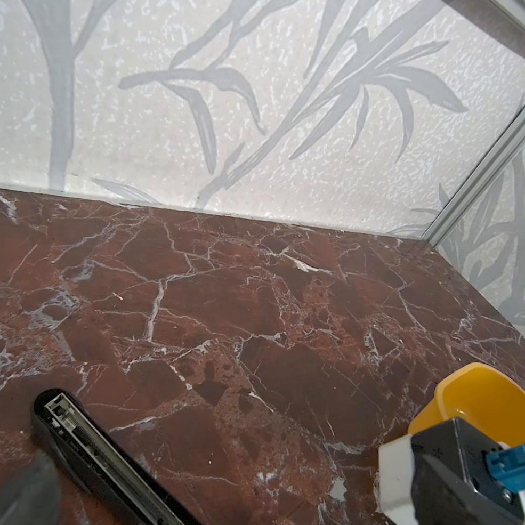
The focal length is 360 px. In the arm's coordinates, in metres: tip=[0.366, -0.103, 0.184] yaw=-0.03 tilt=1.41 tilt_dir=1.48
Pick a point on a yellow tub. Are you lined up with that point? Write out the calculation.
Yellow tub: pixel (479, 395)
Where the gripper would land, going straight down: below the image
Error right in the image ≈ 0.357 m
Error up in the image ≈ 0.207 m
Image right, in the arm's axes = (cos(yaw), sin(yaw)) = (cos(-0.03), sin(-0.03)) = (1.000, -0.030)
Image up, in the arm's axes = (-sin(yaw), cos(yaw)) = (0.030, 1.000)
Move = error right * image right + error up * image up = 0.357 * (1.000, -0.030) + 0.207 * (0.030, 1.000) = (0.363, 0.196) m
Target = tip + move = (0.366, -0.103) + (0.363, 0.196) = (0.729, 0.093) m
Distance to move = sqrt(0.363^2 + 0.196^2) = 0.413 m
Lined up (within 0.02 m)? 0.413 >= 0.02, so no
